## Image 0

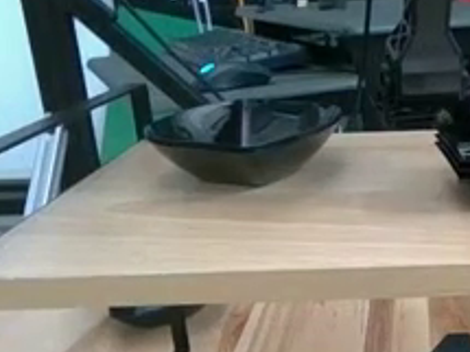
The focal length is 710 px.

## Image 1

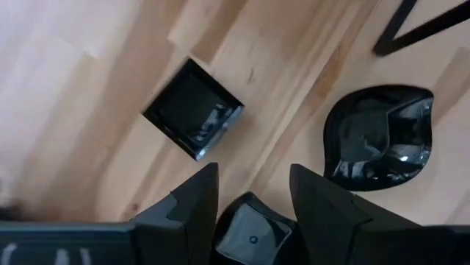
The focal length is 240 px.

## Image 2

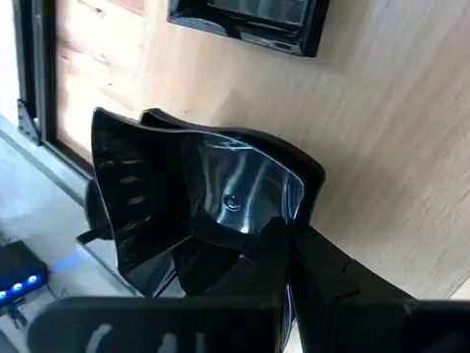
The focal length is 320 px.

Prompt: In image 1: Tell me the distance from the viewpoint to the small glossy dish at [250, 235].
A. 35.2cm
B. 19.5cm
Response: B

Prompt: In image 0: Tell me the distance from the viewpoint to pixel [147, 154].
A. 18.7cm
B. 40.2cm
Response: B

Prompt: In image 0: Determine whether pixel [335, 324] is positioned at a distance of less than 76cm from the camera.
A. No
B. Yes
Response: B

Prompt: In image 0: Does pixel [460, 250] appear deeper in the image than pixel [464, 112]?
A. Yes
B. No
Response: B

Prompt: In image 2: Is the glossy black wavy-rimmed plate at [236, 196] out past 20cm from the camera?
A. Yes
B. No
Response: B

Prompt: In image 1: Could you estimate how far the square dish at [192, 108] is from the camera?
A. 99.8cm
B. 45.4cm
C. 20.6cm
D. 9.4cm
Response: C

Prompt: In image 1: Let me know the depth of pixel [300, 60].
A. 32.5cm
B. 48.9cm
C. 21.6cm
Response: C

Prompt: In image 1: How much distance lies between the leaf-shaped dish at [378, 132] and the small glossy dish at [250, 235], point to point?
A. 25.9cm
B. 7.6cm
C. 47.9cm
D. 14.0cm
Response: D

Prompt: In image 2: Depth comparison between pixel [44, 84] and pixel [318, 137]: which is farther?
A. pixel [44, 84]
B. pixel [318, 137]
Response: A

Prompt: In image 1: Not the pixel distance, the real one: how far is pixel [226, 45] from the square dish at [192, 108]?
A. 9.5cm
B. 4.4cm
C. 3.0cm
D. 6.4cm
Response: D

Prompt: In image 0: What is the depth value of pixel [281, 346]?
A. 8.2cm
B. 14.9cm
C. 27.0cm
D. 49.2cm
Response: D

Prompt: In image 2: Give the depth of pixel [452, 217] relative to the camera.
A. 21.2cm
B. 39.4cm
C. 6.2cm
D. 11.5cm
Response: D

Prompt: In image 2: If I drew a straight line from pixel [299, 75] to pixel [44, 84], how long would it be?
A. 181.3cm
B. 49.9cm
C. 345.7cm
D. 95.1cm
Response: B

